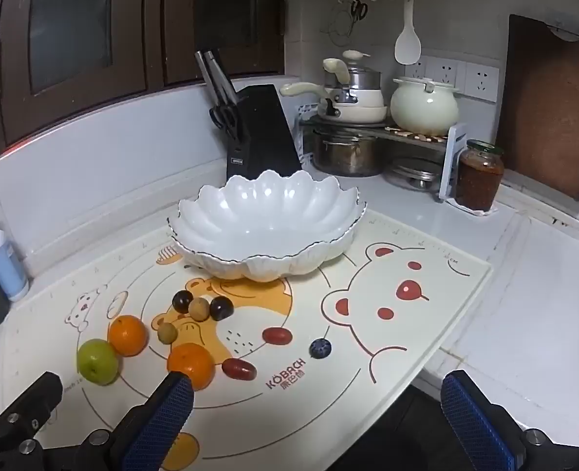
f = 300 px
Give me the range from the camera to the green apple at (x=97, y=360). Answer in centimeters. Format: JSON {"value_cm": 23.6}
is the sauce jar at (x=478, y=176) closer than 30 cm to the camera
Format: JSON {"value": false}
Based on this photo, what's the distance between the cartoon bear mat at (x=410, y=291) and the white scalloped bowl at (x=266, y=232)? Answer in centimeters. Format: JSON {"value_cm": 24.1}
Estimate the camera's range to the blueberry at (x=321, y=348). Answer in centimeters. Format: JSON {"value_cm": 27.1}
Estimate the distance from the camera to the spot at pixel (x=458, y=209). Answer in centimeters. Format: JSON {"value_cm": 57.1}
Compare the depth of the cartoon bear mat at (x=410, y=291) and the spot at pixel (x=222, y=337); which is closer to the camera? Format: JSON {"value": "spot at pixel (x=222, y=337)"}
